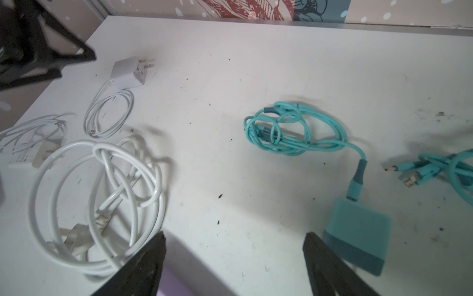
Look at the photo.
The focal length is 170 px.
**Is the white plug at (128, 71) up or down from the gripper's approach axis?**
up

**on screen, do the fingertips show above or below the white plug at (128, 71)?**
below

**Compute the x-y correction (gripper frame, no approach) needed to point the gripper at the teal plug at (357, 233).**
right: 10.1 cm, down: 3.4 cm

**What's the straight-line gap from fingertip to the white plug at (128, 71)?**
roughly 33.6 cm

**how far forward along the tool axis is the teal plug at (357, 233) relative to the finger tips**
roughly 3.1 cm

